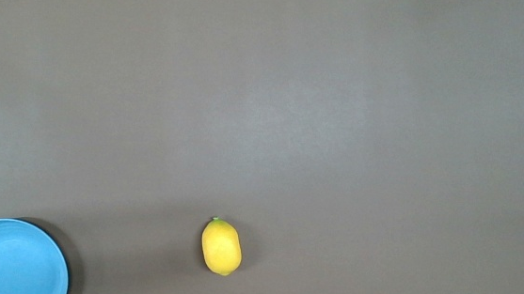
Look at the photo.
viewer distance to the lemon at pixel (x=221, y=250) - 55 centimetres
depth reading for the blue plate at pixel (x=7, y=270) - 62 centimetres
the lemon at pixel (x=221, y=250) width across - 6 centimetres
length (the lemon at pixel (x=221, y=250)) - 9 centimetres
